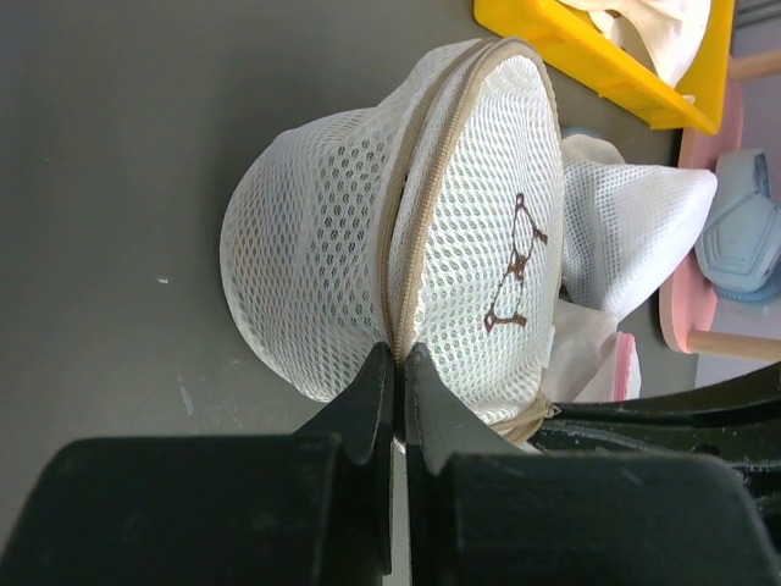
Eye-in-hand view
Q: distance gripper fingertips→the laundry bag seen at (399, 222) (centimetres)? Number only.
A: 4.2
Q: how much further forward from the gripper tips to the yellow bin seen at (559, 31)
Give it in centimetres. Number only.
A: 25.8
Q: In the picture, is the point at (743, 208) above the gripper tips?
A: yes
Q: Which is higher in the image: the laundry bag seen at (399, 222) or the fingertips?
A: the laundry bag seen at (399, 222)
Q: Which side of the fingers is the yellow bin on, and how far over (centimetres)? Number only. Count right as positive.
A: +10.6
